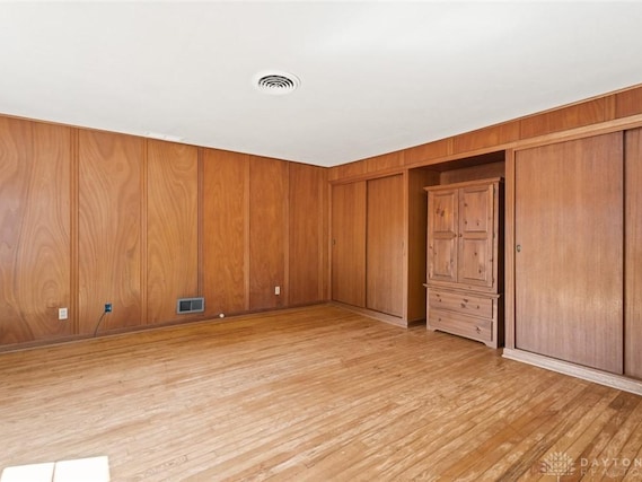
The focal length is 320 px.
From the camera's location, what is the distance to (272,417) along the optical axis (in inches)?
80.7

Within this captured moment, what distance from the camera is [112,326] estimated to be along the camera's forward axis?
3.62 meters

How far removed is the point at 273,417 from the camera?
2.05 meters

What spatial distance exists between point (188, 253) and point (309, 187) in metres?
2.26

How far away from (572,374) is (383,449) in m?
2.11

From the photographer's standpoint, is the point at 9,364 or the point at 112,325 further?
the point at 112,325

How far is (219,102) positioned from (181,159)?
1631 millimetres

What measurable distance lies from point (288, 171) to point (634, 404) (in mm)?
4525

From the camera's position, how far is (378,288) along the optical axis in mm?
4748

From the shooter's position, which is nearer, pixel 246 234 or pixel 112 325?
pixel 112 325

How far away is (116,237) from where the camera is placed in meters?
3.65

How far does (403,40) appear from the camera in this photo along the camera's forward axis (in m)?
1.92

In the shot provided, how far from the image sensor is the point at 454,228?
3888 millimetres

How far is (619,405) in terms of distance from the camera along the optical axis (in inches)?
92.0

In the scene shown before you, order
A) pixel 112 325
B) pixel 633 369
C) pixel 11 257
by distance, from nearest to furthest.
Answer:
pixel 633 369
pixel 11 257
pixel 112 325

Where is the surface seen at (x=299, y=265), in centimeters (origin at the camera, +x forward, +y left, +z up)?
(527, 37, -41)

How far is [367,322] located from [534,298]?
2.01 meters

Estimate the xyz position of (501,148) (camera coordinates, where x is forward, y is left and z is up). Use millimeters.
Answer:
(3374, -1855, 957)

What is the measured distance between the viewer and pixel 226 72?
226 cm

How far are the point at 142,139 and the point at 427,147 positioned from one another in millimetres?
3532

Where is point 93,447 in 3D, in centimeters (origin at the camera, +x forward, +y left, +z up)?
(169, 126, -114)

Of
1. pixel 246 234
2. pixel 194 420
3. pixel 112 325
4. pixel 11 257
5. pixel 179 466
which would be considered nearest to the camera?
pixel 179 466

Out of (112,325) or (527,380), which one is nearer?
(527,380)
